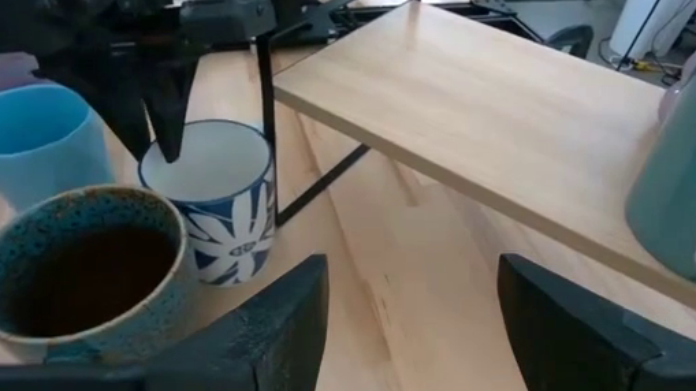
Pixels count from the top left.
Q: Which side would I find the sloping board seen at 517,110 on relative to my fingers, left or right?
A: right
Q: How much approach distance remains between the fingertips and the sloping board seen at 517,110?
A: 0.208 m
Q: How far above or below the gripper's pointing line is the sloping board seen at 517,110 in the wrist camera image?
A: up 0.003 m
